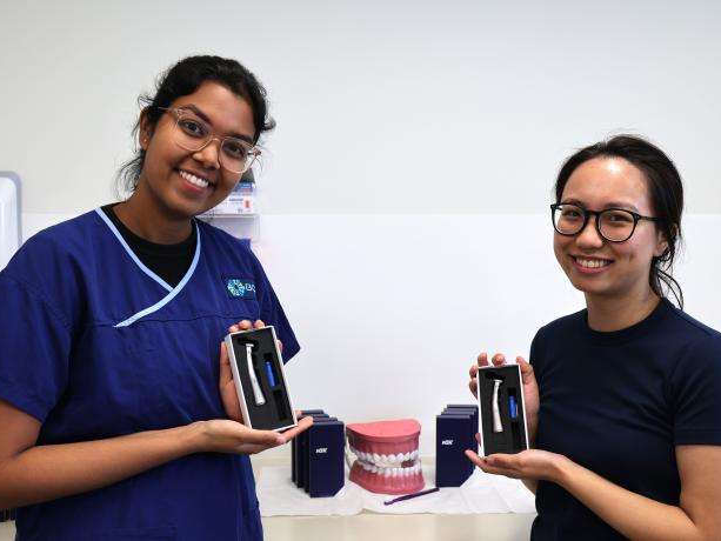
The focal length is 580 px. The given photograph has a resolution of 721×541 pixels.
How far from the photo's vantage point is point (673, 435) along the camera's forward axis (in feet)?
3.12

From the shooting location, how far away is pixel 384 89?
204cm

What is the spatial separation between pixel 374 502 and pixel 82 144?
1510 mm

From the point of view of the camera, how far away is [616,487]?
0.97 meters

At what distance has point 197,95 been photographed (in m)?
1.01

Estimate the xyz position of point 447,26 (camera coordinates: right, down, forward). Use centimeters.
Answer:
(31, -86, 203)

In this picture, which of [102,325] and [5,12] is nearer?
[102,325]

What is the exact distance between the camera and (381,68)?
2.03m

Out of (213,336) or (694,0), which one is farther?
(694,0)

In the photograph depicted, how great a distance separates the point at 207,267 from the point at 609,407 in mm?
786

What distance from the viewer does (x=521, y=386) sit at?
117 cm

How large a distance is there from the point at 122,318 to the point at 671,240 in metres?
0.97

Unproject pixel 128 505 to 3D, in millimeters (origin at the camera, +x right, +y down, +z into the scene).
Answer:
(-381, 386, 953)

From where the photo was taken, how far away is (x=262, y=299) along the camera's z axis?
1.29 metres

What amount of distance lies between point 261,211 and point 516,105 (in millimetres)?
983

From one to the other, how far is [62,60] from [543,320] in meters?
1.89

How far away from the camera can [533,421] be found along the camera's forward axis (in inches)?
46.3

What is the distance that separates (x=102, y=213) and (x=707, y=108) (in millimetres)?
2067

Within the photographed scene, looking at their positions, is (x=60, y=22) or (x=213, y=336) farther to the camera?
(x=60, y=22)

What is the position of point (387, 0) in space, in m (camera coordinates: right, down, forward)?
(0.09, -0.94, 2.01)

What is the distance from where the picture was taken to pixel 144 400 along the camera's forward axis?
96 cm
